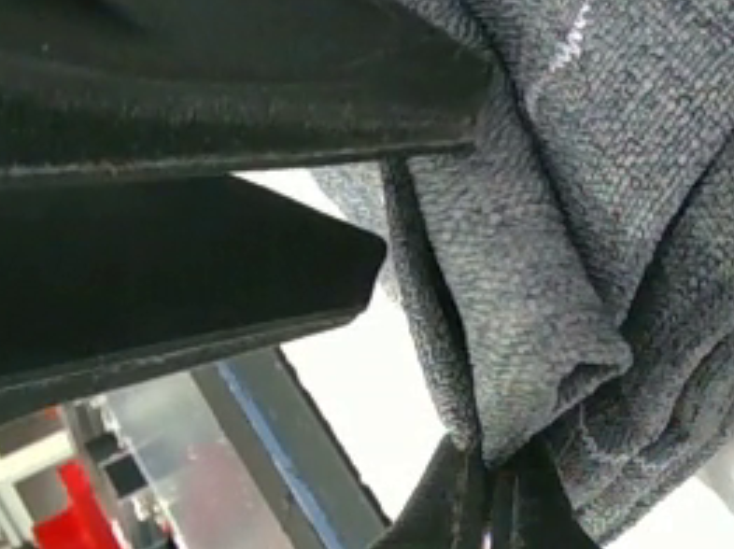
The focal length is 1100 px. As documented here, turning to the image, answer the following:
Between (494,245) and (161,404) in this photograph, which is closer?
(494,245)

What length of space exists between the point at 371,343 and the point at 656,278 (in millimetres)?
159

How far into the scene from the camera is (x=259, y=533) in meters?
0.535

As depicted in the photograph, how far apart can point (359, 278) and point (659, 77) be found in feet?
0.153

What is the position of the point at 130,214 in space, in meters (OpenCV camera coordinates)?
(-0.027, -0.007, 0.133)

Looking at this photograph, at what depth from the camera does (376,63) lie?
10.6 centimetres

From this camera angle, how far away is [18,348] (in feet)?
0.387

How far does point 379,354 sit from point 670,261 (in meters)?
0.160

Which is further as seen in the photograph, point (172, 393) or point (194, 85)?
point (172, 393)

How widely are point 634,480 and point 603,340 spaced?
0.029m

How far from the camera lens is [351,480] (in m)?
0.359

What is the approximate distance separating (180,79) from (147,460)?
2.577 ft

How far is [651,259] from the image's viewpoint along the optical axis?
4.62 inches

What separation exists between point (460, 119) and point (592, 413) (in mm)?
43

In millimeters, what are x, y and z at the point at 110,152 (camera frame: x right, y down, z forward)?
(-20, -10, 94)

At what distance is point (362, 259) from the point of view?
0.141 metres

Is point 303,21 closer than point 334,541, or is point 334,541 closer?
point 303,21

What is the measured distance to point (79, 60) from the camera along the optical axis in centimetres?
9.0

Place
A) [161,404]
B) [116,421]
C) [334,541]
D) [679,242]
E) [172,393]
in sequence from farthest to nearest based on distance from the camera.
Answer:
[116,421] > [161,404] > [172,393] > [334,541] > [679,242]

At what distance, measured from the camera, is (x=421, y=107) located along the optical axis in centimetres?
10.8

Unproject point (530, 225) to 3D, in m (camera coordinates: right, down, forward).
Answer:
(0.019, -0.005, 0.123)

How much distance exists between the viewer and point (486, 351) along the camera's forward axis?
4.90 inches

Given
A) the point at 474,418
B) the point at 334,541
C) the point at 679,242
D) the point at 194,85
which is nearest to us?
the point at 194,85
